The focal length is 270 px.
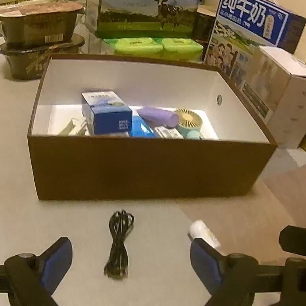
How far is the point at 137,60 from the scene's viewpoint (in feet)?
1.65

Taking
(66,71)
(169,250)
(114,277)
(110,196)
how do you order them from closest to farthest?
(114,277)
(169,250)
(110,196)
(66,71)

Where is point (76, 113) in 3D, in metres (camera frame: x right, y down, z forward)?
(-0.150, -0.082, 0.524)

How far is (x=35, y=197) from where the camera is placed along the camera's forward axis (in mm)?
363

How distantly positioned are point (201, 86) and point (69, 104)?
281 millimetres

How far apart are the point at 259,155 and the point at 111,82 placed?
311 millimetres

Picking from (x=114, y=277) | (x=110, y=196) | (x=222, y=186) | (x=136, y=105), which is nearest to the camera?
(x=114, y=277)

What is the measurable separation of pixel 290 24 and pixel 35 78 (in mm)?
623

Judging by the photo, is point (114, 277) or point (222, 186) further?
point (222, 186)

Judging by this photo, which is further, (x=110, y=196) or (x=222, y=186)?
(x=222, y=186)

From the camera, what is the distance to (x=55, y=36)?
1.874 ft

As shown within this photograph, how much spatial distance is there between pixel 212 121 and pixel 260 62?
0.17 m

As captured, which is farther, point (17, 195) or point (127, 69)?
point (127, 69)

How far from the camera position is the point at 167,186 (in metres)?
0.39

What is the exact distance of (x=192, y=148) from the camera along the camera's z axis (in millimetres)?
343

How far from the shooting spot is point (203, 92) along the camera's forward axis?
0.58m

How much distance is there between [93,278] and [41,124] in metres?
0.24

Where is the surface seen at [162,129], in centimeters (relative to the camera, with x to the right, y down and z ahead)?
(1.7, -4.3, 49.3)

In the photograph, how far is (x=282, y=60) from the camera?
48.8 cm

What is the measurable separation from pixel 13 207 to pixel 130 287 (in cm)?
19.7

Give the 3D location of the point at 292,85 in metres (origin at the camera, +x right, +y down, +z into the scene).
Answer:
(0.266, -0.133, 0.461)

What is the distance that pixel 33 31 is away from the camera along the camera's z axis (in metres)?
0.53

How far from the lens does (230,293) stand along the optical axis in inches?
2.78
